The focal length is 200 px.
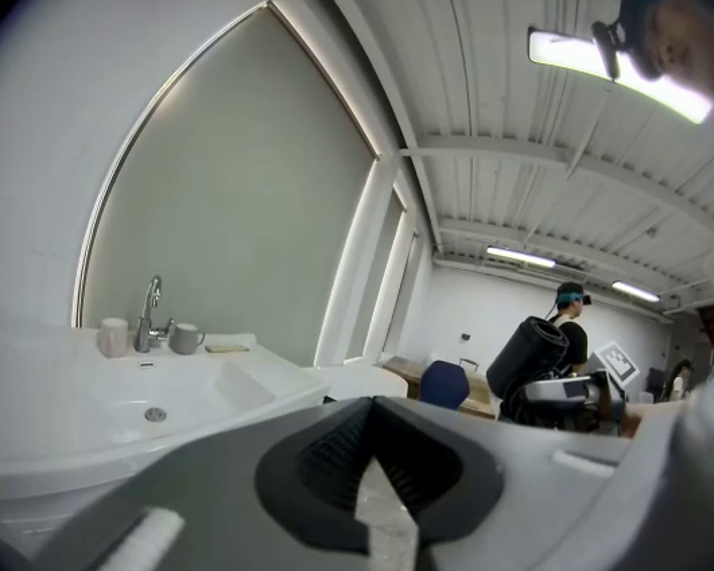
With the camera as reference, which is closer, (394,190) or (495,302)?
(394,190)

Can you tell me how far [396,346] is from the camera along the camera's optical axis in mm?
3328

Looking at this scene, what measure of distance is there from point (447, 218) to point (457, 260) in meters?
1.462

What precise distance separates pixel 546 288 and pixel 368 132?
15.963 ft

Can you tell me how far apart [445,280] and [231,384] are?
4.727 meters

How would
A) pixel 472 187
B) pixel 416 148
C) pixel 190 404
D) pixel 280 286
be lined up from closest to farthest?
pixel 190 404, pixel 280 286, pixel 416 148, pixel 472 187

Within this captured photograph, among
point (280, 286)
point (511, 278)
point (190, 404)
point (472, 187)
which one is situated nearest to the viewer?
point (190, 404)

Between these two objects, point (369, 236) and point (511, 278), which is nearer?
point (369, 236)

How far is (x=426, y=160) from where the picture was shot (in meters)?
2.193

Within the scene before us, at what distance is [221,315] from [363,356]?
2037mm

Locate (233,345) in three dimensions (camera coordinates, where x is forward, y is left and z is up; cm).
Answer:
(79.5, 54.4, -25.6)

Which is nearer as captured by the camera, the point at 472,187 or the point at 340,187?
the point at 340,187

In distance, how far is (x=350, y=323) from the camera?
1774 millimetres

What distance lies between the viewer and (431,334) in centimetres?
443.7

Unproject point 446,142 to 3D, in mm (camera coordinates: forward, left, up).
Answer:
(1644, -836, 1388)

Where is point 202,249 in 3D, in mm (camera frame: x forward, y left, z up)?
(774, 674, 166)

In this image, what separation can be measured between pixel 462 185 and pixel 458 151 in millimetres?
876

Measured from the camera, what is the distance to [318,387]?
2.123 feet

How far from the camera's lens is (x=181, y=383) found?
0.434 metres

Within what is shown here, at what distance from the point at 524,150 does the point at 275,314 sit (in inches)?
95.92

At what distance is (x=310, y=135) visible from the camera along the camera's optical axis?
1.162 m

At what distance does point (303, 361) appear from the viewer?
157.8 centimetres

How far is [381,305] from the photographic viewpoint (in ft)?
8.798
